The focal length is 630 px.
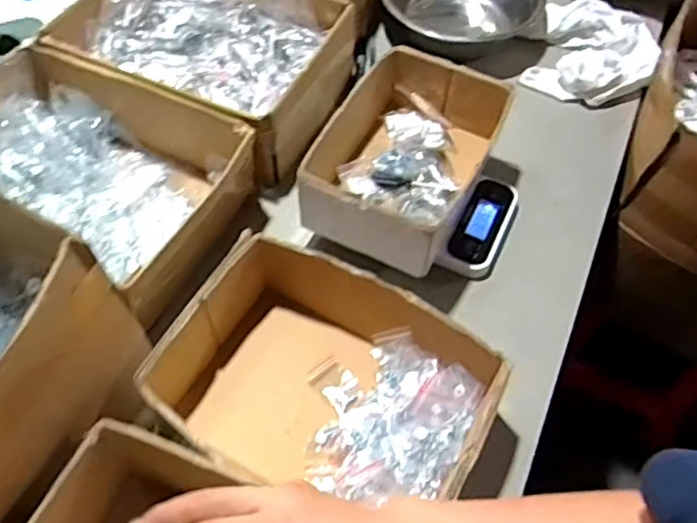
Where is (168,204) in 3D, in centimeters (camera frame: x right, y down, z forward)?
(-22.0, -7.0, 77.0)

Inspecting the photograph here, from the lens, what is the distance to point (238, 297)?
0.67m

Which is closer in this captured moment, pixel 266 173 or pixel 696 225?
pixel 266 173

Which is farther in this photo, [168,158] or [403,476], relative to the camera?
[168,158]

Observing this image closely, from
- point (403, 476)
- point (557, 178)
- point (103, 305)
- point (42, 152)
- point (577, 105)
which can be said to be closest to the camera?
point (103, 305)

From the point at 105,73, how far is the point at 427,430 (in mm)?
547

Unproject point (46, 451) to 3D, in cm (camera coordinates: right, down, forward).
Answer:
(-24.6, 15.5, 51.5)

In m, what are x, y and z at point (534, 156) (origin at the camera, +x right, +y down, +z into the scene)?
(0.242, -0.137, 0.824)

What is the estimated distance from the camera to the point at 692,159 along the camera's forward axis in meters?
0.82

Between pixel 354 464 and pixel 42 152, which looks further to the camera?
pixel 42 152

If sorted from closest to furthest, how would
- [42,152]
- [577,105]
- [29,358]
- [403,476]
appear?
1. [29,358]
2. [403,476]
3. [42,152]
4. [577,105]

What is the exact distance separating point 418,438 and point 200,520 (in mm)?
256

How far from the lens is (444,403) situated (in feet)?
2.04

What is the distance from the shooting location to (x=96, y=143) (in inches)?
31.21

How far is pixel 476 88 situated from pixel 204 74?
372 mm

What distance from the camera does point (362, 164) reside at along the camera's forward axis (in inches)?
30.55

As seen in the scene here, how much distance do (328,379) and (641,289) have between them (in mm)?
620

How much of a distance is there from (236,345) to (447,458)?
0.25 meters

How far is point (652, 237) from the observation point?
2.986ft

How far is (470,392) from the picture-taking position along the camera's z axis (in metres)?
0.63

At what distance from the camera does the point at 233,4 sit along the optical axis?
2.976 ft

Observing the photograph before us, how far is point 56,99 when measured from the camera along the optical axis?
774mm

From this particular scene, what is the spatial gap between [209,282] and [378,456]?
0.23 metres
